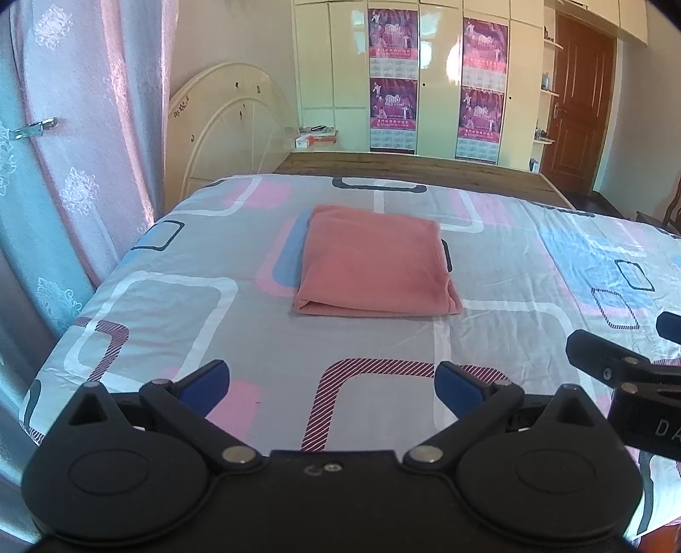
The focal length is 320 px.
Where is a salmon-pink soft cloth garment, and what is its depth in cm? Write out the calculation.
Pixel: (375, 263)
Edge pixels: (301, 258), (450, 267)
Size in pixels = sqrt((450 - 301)^2 + (267 - 258)^2) = 149 px
Physical size: about 26.3 cm
Distance from the camera = focal length * physical size / size in pixels = 320 * 26.3 / 149 = 56.5 cm
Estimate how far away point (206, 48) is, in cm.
103.9
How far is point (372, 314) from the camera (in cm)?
48.5
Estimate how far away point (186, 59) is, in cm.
93.9
